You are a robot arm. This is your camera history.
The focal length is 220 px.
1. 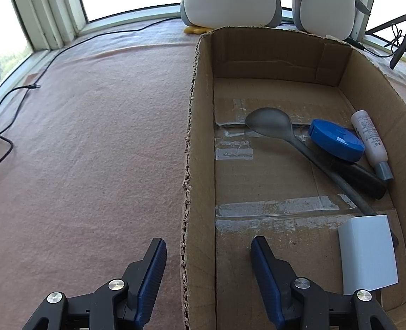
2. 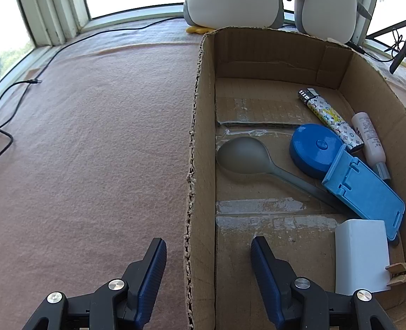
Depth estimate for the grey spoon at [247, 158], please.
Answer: Approx. 16.3 cm
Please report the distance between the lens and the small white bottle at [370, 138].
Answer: Approx. 15.2 cm
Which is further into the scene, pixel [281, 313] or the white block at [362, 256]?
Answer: The white block at [362, 256]
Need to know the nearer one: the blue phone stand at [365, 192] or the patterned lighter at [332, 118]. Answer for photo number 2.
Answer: The blue phone stand
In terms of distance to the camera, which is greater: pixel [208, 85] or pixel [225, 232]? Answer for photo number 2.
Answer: Pixel [208, 85]
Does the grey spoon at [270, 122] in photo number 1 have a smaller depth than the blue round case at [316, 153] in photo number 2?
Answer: No
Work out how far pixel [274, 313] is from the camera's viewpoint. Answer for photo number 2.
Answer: Approx. 6.5 cm
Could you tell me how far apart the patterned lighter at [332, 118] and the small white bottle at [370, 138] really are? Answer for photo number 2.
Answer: Approx. 4.1 cm
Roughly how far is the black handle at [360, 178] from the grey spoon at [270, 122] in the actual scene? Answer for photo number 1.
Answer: Approx. 8.6 cm
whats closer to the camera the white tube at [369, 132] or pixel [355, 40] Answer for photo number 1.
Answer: The white tube at [369, 132]
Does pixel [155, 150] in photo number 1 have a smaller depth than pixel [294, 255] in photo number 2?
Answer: No
